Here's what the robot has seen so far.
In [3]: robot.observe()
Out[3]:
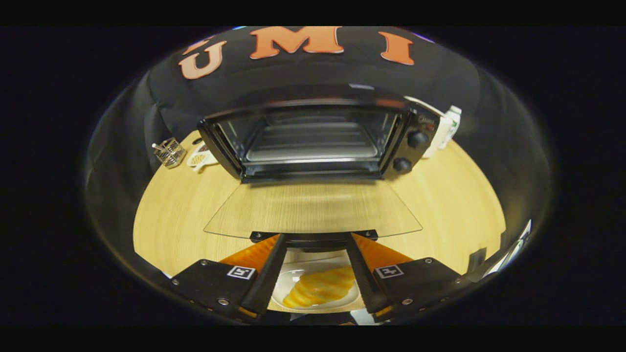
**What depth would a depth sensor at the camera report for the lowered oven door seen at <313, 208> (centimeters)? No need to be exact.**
30 centimeters

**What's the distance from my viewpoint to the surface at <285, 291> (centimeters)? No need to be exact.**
19 centimeters

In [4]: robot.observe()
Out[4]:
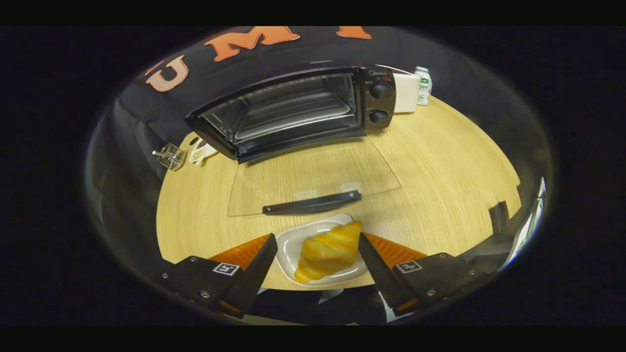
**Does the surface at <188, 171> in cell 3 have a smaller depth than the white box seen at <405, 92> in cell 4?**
no

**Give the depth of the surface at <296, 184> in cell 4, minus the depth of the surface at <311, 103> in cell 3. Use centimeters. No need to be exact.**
13 centimeters

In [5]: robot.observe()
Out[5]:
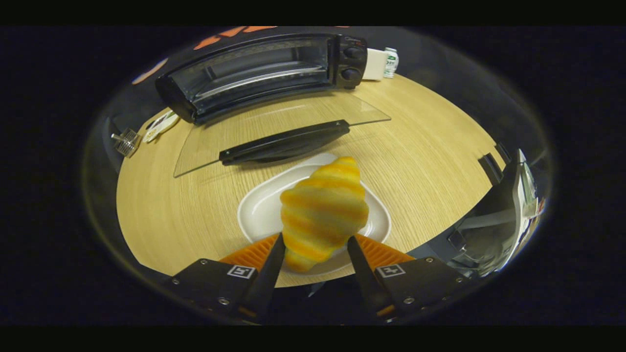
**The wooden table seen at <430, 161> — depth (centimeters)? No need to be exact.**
22 centimeters

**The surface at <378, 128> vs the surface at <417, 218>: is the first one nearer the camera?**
no

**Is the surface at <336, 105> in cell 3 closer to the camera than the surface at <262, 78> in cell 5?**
yes

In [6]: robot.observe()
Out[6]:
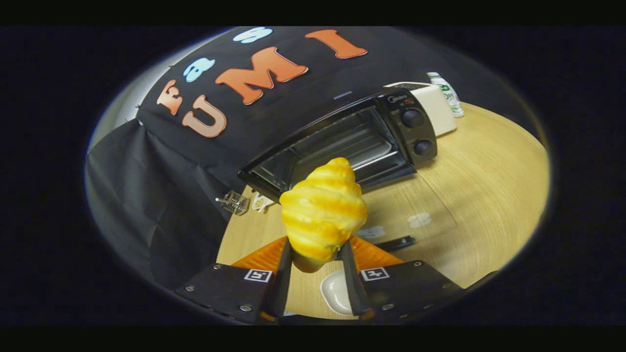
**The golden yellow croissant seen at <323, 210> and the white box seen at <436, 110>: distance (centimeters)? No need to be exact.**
34 centimeters

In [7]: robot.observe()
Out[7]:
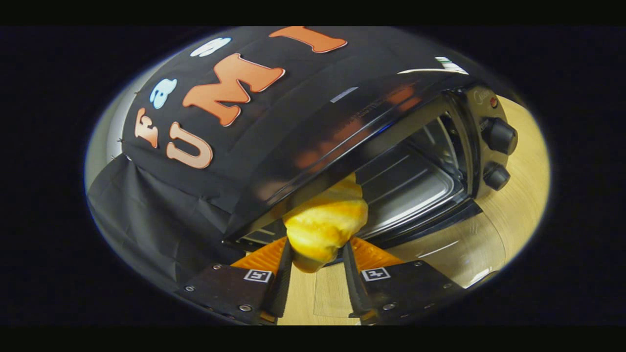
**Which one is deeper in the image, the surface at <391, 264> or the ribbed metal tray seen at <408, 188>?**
the ribbed metal tray seen at <408, 188>

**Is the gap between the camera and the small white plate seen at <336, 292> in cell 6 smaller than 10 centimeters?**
no

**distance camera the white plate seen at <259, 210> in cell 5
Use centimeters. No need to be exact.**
19 centimeters

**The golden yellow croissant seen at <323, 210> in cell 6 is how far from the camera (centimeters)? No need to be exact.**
12 centimeters

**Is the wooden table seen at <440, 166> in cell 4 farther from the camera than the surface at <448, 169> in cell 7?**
yes

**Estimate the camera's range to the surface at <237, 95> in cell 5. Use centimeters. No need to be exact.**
24 centimeters

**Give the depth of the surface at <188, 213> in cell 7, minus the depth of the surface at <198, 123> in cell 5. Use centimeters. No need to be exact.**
66 centimeters

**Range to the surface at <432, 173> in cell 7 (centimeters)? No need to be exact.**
15 centimeters

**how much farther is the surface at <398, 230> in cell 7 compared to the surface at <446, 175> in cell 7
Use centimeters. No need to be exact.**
6 centimeters

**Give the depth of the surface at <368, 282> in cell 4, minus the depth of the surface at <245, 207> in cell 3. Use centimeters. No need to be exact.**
-11 centimeters

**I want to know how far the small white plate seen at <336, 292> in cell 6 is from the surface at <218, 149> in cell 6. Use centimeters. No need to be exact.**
107 centimeters

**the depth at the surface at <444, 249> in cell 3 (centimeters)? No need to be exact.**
22 centimeters

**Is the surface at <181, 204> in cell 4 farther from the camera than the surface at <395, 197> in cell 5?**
yes

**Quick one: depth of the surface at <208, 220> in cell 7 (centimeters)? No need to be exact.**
99 centimeters

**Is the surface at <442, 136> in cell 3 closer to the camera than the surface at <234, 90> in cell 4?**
no

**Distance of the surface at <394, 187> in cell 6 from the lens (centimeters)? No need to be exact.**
28 centimeters

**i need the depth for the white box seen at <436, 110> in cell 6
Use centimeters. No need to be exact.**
24 centimeters

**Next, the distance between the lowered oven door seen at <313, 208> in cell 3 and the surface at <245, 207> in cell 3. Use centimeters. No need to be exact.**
14 centimeters

